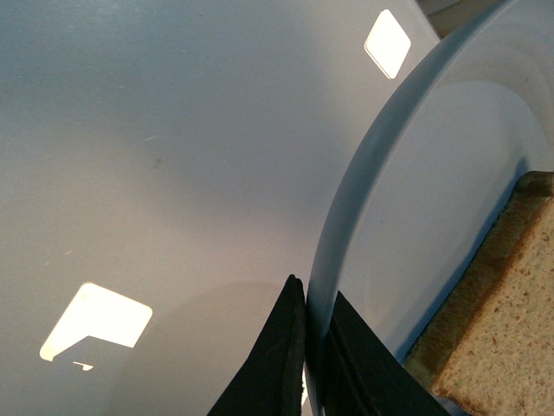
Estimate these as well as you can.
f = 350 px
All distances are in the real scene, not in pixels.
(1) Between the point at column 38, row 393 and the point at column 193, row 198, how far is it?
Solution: It comes to 0.172 m.
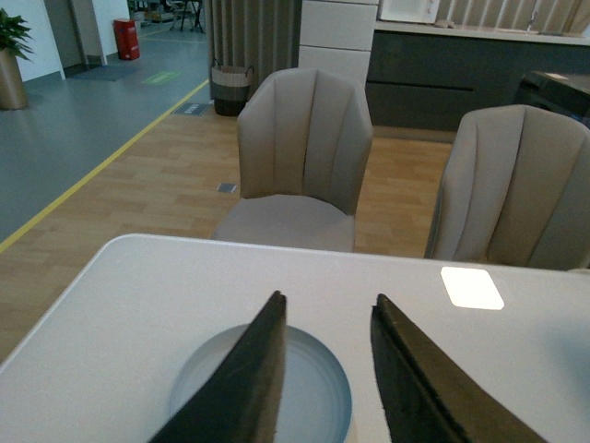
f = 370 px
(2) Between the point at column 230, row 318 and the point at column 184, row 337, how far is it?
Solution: It comes to 0.071 m.
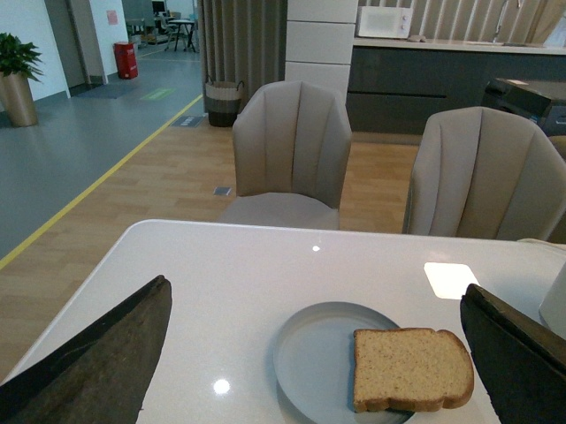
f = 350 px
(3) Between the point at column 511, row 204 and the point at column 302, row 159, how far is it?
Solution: It comes to 0.712 m.
